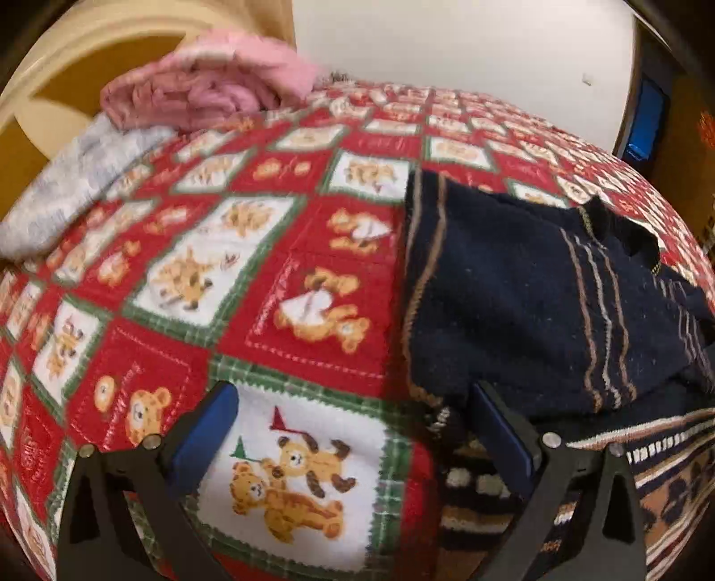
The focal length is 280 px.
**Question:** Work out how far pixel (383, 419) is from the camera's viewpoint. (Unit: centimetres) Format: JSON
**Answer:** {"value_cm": 10.6}

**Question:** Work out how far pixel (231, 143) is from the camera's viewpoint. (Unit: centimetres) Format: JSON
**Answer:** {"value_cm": 31.3}

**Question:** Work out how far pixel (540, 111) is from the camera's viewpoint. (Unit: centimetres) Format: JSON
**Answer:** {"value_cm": 118.4}

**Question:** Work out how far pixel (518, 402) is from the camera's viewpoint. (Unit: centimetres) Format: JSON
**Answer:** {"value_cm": 9.6}

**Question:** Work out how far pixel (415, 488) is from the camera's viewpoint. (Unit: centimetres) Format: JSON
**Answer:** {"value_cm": 8.8}

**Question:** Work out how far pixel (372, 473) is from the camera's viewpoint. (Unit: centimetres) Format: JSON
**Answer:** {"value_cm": 9.2}

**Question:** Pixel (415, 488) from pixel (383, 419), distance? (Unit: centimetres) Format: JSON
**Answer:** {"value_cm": 3.3}

